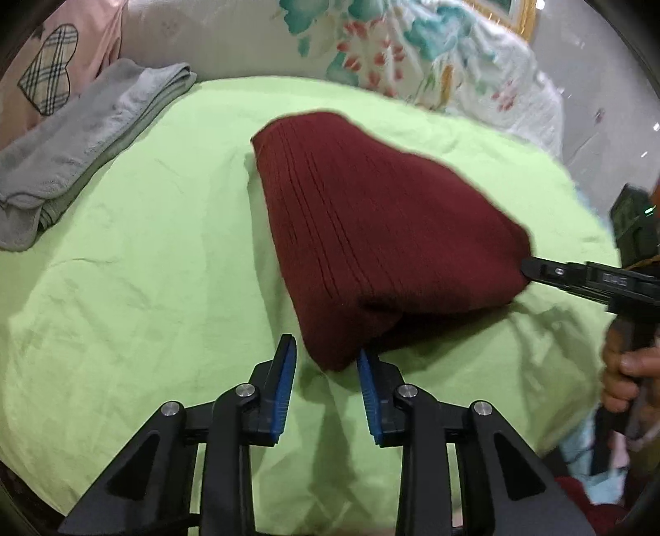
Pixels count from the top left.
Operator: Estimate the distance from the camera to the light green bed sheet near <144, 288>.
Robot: Roughly 0.15 m.
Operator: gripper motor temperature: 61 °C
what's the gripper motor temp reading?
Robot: 61 °C
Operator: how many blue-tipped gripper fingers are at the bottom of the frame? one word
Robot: Two
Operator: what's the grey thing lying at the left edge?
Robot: It's a folded piece of grey fabric.
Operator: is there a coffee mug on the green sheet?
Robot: No, no mug there.
